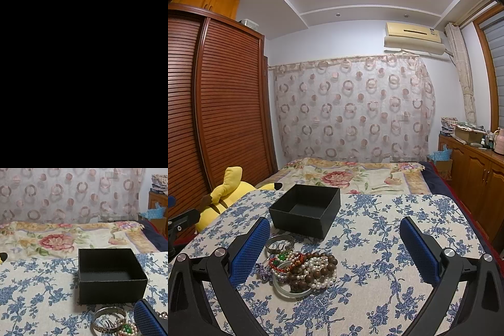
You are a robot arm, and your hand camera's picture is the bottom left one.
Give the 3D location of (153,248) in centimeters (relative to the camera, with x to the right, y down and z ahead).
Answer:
(49.9, -2.3, 119.0)

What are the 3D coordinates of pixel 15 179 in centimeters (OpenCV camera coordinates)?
(-82.2, -90.7, 191.6)

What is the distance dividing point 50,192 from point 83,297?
1986 millimetres

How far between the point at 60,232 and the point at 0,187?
46.42 inches

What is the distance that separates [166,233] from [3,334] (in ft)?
6.976

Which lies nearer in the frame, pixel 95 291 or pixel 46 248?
pixel 95 291

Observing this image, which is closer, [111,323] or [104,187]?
[111,323]

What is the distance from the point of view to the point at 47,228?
58.29 inches

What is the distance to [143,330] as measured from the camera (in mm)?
98

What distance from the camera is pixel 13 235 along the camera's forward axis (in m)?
1.276

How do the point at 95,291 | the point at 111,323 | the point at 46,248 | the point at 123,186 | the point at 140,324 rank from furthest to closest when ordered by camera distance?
the point at 123,186
the point at 46,248
the point at 95,291
the point at 111,323
the point at 140,324

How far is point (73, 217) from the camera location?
2.269 metres

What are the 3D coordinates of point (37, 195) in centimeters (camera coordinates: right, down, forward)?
(-57.1, -70.7, 206.1)

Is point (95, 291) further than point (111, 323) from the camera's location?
Yes

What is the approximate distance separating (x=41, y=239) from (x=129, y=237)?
69.2 cm

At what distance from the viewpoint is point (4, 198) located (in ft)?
6.530

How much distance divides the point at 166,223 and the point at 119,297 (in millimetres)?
1945

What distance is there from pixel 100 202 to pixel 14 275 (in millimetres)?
2009

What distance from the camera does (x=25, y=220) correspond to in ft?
7.124

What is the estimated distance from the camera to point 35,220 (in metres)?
2.194

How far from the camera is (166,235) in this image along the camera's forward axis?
1.998 meters

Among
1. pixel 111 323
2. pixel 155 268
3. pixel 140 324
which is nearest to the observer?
pixel 140 324

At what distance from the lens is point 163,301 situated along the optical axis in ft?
1.090
